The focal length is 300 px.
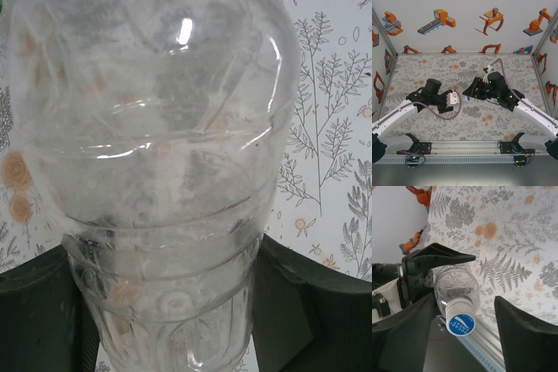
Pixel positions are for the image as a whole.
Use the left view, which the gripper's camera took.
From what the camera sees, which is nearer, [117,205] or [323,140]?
[323,140]

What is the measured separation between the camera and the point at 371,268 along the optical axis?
26.3 centimetres

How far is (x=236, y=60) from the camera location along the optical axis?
270 mm

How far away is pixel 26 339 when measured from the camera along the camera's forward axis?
2.57 inches

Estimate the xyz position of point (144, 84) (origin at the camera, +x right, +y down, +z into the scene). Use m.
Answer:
(-0.040, -0.096, 0.287)

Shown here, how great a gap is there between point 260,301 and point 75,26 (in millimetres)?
301

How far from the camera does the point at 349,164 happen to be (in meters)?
0.261

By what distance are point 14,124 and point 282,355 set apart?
0.332 m

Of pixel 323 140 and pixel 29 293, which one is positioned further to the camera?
pixel 323 140

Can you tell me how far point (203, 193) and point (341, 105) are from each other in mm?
139

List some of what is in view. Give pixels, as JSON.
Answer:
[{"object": "plain clear bottle", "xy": [160, 155]}]

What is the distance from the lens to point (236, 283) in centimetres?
12.5

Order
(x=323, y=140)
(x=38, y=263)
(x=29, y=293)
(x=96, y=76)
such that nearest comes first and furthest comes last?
(x=29, y=293), (x=38, y=263), (x=323, y=140), (x=96, y=76)

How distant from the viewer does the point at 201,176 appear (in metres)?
0.283

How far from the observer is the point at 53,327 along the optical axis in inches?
3.09

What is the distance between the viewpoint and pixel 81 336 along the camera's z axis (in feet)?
0.325

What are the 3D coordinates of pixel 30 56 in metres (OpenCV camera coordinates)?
(-0.160, -0.134, 0.304)

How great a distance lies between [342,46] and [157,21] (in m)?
0.163
